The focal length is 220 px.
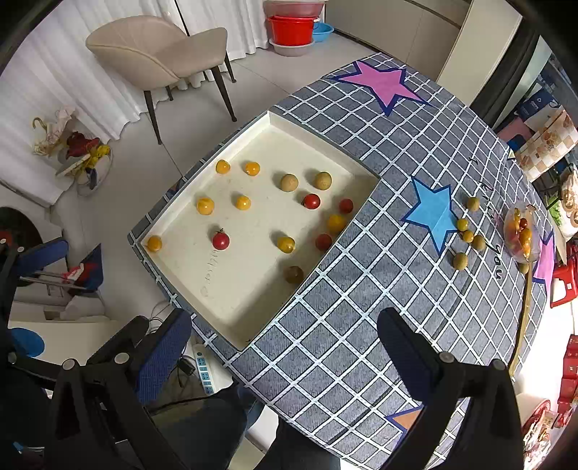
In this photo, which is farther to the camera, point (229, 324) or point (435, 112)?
point (435, 112)

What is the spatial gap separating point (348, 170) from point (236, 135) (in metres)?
0.18

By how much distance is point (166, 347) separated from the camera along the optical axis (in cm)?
7.5

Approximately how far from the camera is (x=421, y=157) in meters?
0.32

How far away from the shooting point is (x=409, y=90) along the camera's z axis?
364 millimetres

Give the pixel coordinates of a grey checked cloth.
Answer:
(343,318)

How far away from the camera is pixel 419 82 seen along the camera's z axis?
1.209 feet

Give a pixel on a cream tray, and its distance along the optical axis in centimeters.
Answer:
[231,336], 26.4 centimeters

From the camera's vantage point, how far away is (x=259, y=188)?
1.021 feet

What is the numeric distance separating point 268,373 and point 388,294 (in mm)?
191

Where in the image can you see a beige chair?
(163, 54)

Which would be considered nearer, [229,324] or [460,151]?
[229,324]

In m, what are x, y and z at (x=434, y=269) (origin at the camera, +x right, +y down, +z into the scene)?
(0.224, 0.034, 0.275)

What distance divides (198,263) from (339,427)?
30.9 cm

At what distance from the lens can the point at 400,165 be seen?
316 millimetres

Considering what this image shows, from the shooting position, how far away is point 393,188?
1.007 ft

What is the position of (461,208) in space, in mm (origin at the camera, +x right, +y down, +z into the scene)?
(311, -67, 294)

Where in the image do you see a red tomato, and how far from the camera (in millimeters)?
(220, 239), 277 millimeters

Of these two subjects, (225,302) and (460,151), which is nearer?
(225,302)

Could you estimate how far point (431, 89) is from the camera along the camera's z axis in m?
0.36

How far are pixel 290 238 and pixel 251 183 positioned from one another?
106 mm
